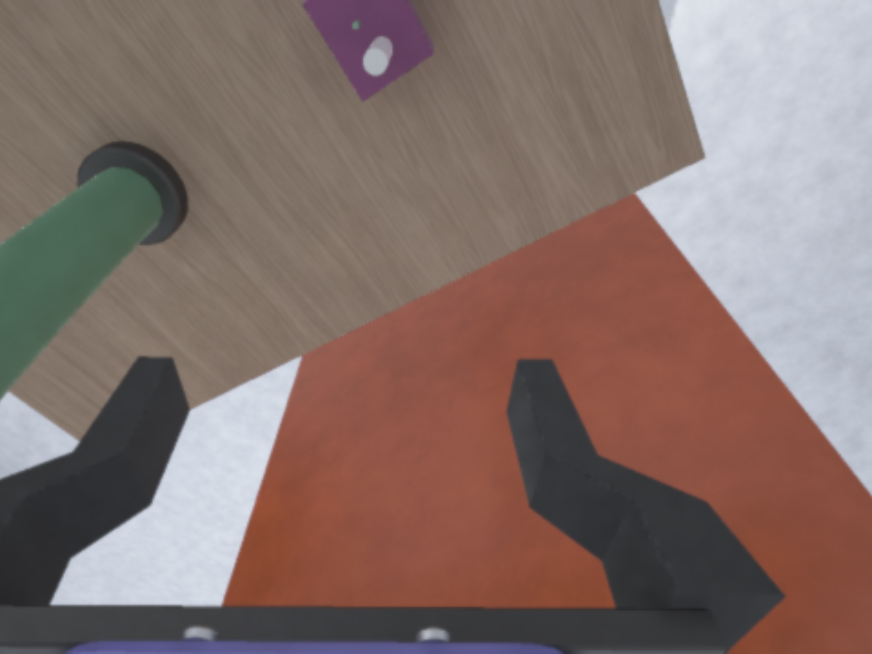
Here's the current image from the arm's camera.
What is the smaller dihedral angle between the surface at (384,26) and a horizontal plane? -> 1°
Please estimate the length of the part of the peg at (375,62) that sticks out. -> 5 centimetres
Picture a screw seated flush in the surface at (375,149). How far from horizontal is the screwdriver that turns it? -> 90°
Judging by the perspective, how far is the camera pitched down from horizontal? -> 53°
